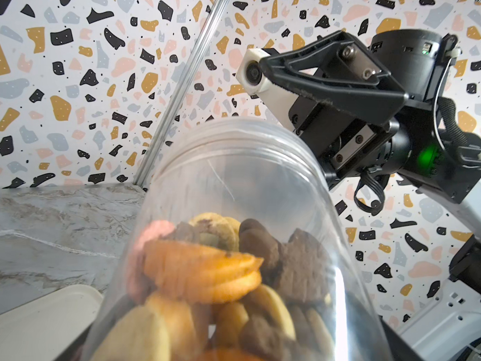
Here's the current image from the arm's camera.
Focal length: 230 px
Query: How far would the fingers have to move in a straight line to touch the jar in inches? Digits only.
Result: 1.9
